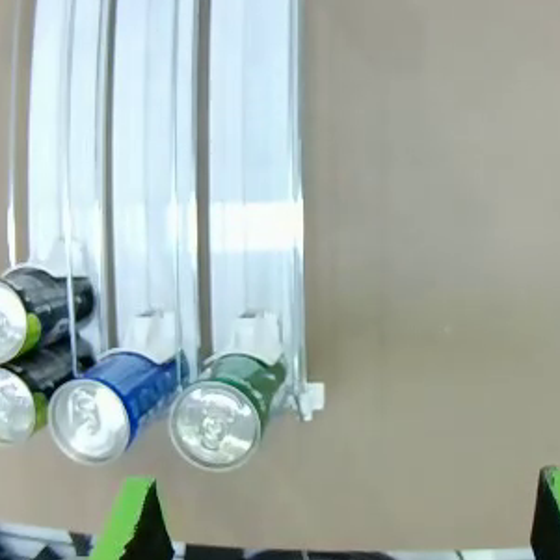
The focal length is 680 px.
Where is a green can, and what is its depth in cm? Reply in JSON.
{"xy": [222, 412], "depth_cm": 35.8}
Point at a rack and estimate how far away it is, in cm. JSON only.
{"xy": [97, 2], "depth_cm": 46.8}
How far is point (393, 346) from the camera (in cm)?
49.8
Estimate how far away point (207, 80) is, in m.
0.475
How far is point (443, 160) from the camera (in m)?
0.483
